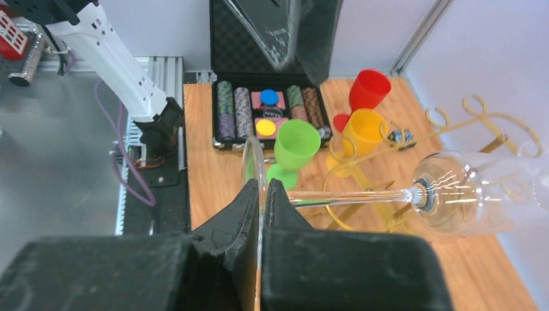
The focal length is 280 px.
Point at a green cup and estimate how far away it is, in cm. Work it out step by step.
Position in the image: (298, 137)
Endpoints: (275, 144), (308, 162)
Size in the image = sqrt((308 - 275)^2 + (162 - 144)^2) = 38 px
True size ≈ 7.1 cm
Depth = focal length * true size / size in the image = 280 * 7.1 / 38 = 52.3 cm
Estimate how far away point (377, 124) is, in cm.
58.9
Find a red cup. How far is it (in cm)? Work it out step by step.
Position in the image: (370, 89)
Endpoints: (351, 109), (381, 73)
Size in the image = sqrt((381 - 351)^2 + (109 - 73)^2) = 47 px
True size ≈ 10.8 cm
Depth = focal length * true size / size in the image = 280 * 10.8 / 47 = 64.3 cm
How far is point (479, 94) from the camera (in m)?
0.704
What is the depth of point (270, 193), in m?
0.121
